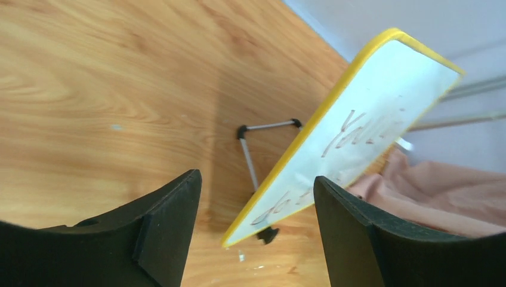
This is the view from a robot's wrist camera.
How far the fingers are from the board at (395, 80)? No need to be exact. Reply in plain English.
The distance from the fingertips to the board is 6 in.
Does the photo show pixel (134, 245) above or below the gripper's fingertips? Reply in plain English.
Pixel (134, 245) appears below the gripper's fingertips in the photo.
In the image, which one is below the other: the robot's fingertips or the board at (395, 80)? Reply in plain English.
In the image, the robot's fingertips are below the board at (395, 80).
